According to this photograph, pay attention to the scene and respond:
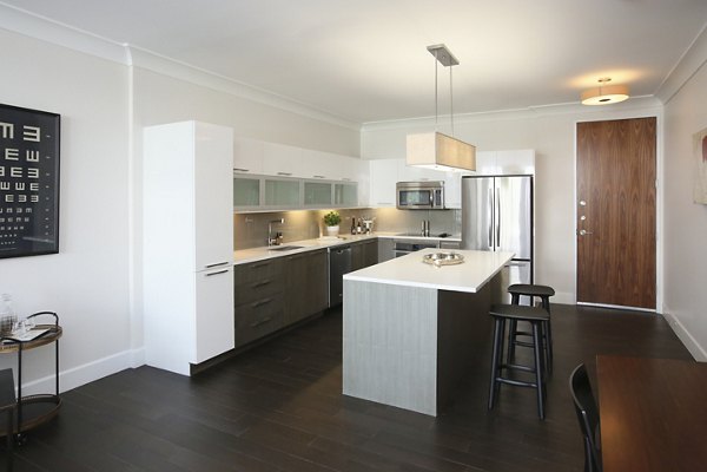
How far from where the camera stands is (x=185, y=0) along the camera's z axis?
114 inches

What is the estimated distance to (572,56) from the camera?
13.2 ft

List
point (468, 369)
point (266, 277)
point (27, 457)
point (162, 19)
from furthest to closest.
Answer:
1. point (266, 277)
2. point (468, 369)
3. point (162, 19)
4. point (27, 457)

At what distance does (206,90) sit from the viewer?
4570 millimetres

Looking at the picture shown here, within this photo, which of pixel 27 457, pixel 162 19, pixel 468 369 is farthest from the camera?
pixel 468 369

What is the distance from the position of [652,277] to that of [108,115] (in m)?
6.30

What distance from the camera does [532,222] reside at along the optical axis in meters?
5.81

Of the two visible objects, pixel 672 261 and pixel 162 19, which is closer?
pixel 162 19

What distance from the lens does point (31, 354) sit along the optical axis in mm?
3268

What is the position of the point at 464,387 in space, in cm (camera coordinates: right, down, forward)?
(85, 115, 352)

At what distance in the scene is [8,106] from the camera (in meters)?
3.06

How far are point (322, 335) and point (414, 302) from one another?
201 cm

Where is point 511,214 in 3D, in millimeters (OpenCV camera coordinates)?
(2019, -278, 5895)

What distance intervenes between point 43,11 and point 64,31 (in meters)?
0.29

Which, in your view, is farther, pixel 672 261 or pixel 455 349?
pixel 672 261

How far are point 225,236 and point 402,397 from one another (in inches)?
77.9

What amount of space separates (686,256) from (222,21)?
4.66 m

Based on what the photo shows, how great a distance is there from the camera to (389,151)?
7.39 meters

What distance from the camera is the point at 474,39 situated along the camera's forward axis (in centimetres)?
362

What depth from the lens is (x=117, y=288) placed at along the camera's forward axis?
3834 mm

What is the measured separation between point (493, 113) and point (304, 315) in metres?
3.88

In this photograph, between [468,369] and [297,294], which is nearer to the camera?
[468,369]

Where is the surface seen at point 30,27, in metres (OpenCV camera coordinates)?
(-2.21, -1.42, 3.16)
